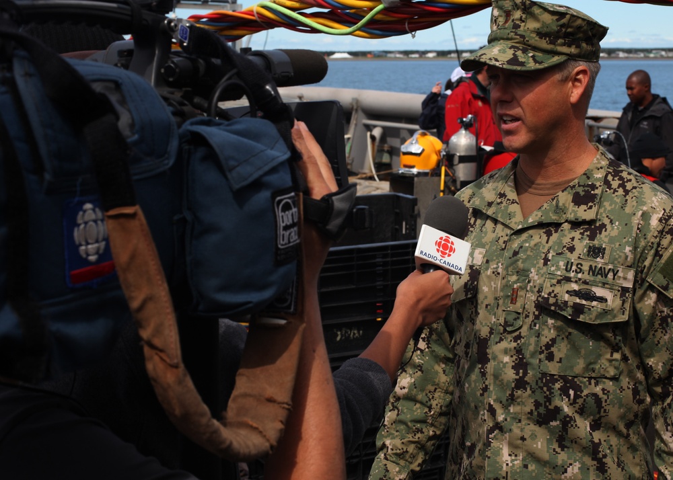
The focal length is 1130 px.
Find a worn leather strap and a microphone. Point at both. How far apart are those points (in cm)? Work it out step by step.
Worn leather strap: pixel (170, 372), depth ≈ 154.6 cm
Microphone: pixel (291, 66), depth ≈ 194.0 cm
Gap across the image ≈ 50.1 cm
Depth gap = 194.0 − 154.6 = 39.4 cm
Straight-line distance = √(gap across the image² + depth gap²) = √(50.1² + 39.4²) = 63.7 cm
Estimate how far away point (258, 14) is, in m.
2.837
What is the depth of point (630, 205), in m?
2.597
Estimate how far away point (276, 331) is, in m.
1.744
